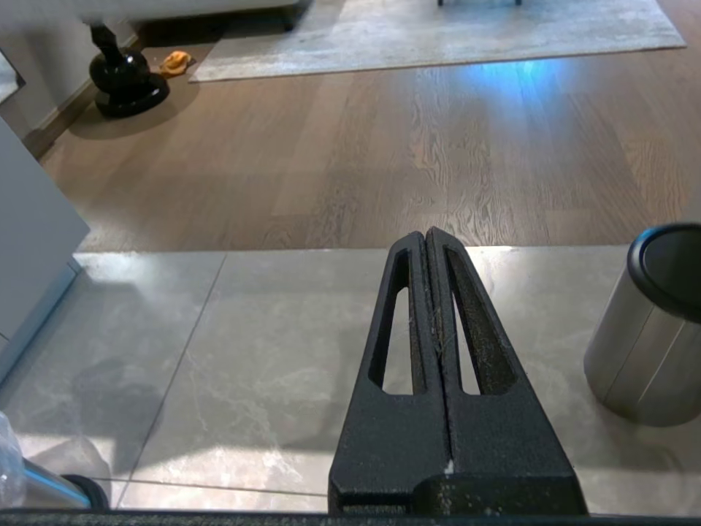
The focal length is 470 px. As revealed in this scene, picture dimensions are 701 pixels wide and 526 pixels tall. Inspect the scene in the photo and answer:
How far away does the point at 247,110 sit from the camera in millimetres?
1731

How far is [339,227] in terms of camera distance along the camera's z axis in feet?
4.120

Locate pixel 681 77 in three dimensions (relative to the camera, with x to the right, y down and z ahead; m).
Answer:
(1.091, -0.611, 1.449)

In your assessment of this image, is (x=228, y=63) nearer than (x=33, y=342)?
No

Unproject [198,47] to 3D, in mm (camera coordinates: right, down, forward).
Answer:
(-675, -965, 2169)

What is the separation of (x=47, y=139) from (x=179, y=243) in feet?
2.884

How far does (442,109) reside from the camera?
154.2 centimetres

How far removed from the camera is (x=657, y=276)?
2.124 feet

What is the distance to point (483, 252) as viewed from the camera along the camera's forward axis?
1100 mm

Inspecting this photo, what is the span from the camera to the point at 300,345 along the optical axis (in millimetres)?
1026

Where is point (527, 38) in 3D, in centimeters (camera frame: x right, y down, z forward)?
(69.3, -87.5, 177.4)

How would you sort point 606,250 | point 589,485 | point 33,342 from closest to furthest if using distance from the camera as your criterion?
point 589,485 → point 606,250 → point 33,342

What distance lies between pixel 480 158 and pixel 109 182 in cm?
117.5

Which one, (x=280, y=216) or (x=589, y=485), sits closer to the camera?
(x=589, y=485)

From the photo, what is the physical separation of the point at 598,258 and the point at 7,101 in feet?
6.238

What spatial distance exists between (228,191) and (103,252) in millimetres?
376

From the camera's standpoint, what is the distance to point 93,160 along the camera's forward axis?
1680mm

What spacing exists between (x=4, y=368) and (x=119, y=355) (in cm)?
23.1

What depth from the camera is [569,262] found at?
1037mm

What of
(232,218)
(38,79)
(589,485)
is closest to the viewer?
(589,485)

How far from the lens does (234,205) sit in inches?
54.66

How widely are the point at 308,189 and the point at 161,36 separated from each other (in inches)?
59.88

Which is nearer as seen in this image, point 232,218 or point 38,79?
point 232,218
